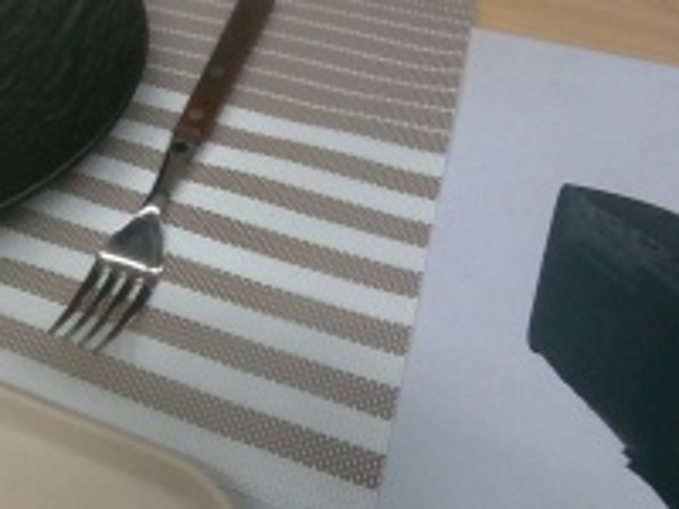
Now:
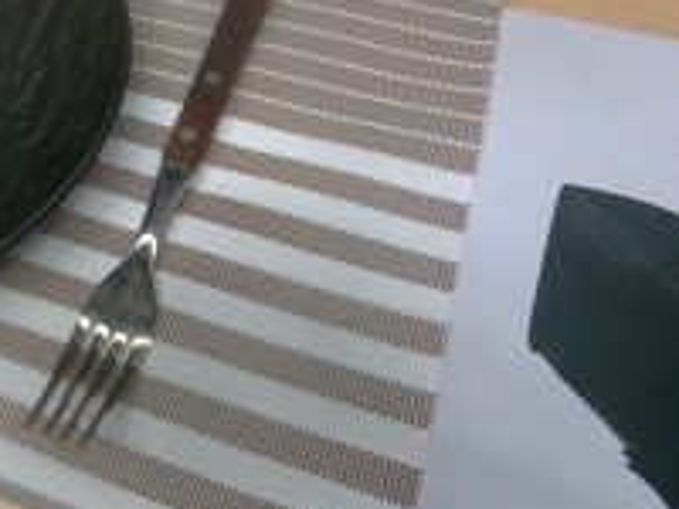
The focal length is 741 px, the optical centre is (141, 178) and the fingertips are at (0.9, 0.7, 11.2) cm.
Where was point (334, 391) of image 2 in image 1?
[321, 324]
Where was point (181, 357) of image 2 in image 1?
[184, 294]
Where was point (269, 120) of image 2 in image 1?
[266, 109]
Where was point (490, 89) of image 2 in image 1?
[460, 89]
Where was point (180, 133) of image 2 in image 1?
[188, 115]
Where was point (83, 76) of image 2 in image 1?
[105, 65]
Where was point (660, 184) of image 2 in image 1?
[609, 166]
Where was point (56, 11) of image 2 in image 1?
[83, 15]
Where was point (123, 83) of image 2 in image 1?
[139, 75]
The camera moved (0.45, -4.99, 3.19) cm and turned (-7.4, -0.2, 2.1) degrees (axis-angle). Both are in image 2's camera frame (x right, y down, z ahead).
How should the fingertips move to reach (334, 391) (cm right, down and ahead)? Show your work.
In image 1: (321, 324)
Lens distortion: small
Corrected for the turn = (321, 324) rotated by (7.4, 0.2, -2.1) degrees = (324, 220)
Shift in y = 220 - 391 = -171 px
Pixels from centre = 220 - 178 = 42 px
Depth = (focal length × move down - pixels from centre × move ahead) / shift = (741 × (-4.99) - 42 × 3.19) / (-171) = (-3697.59 - 133.98) / (-171) = -3831.57 / (-171) = 22.4 cm
Right of the camera = (x - centre x) × depth / focal length = (334 - 141) × 22.4 / 741 = 5.8 cm
Down from the camera = (y - centre y) × depth / focal length = (391 - 178) × 22.4 / 741 = 6.4 cm
From the fingertips = (right, down, depth) - fingertips = (5.8, 6.4, 22.4) - (0.9, 0.7, 11.2) = (4.9, 5.7, 11.2) cm
If I closed now, would that point be between the fingertips? no
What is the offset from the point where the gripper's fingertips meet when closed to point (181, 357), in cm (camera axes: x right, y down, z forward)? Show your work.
In image 1: (184, 294)
Lens distortion: small
Corrected for the turn = (184, 294) rotated by (7.4, 0.2, -2.1) degrees = (189, 196)
Shift in y = 196 - 357 = -161 px
Pixels from centre = 196 - 178 = 18 px
Depth = (focal length × move down - pixels from centre × move ahead) / shift = (741 × (-4.99) - 18 × 3.19) / (-161) = (-3697.59 - 57.42) / (-161) = -3755.01 / (-161) = 23.3 cm
Right of the camera = (x - centre x) × depth / focal length = (181 - 141) × 23.3 / 741 = 1.3 cm
Down from the camera = (y - centre y) × depth / focal length = (357 - 178) × 23.3 / 741 = 5.6 cm
From the fingertips = (right, down, depth) - fingertips = (1.3, 5.6, 23.3) - (0.9, 0.7, 11.2) = (0.4, 4.9, 12.1) cm
If I closed now, would that point be between the fingertips? no
